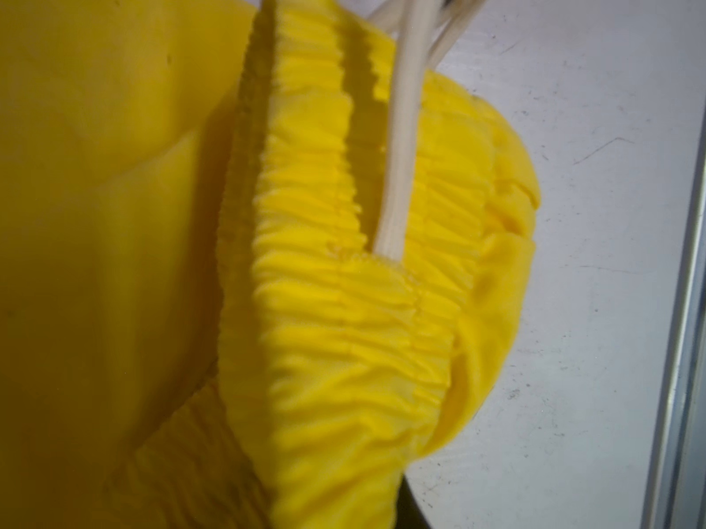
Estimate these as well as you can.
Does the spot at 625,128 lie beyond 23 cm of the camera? No
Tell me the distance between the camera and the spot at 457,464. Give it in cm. Around 15.7 cm
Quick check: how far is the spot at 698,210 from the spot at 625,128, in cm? Around 6.7 cm
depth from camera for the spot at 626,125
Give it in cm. Around 15.1 cm
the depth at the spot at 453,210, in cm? Around 6.5 cm
